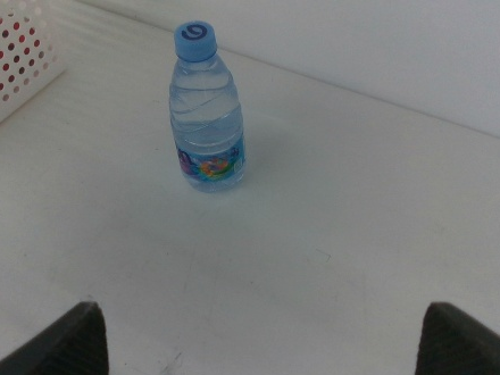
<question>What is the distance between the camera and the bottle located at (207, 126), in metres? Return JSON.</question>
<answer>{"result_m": 0.435}</answer>
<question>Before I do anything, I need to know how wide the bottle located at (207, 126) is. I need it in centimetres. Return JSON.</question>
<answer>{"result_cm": 5.8}</answer>
